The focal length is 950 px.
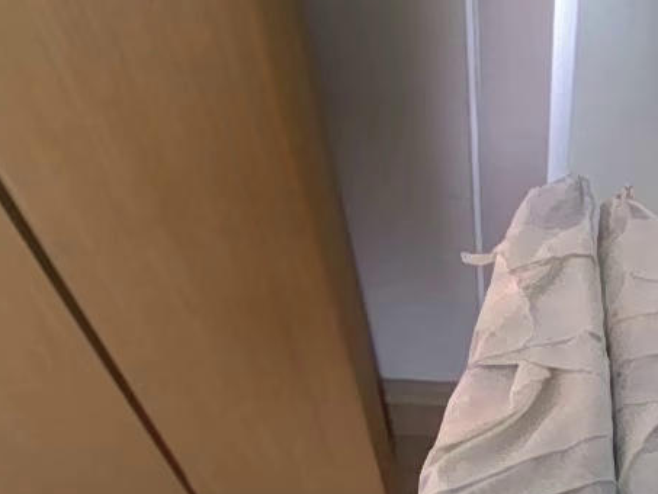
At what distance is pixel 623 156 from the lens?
0.90m

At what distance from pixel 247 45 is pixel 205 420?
0.33 metres

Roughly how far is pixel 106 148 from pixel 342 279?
0.15 meters

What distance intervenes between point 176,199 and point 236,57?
0.327 feet

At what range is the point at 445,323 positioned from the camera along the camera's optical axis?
0.72 metres

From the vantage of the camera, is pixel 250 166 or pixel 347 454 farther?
pixel 347 454

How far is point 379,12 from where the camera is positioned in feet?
1.64

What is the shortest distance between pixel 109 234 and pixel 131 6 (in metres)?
0.15

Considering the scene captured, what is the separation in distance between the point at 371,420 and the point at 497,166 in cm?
19.3

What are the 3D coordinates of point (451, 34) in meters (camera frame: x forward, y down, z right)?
(0.506, -0.115, 0.067)

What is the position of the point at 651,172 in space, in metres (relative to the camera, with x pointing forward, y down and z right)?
(0.877, -0.074, 0.313)

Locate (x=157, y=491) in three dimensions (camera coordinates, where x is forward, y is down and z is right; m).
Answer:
(0.744, 0.185, -0.125)

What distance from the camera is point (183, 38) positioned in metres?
0.39

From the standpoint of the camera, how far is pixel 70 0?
1.251 feet

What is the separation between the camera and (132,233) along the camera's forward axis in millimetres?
494

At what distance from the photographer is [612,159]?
2.933 feet

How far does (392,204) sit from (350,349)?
10.6cm

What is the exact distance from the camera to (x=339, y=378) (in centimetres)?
59.0

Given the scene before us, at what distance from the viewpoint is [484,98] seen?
1.827ft
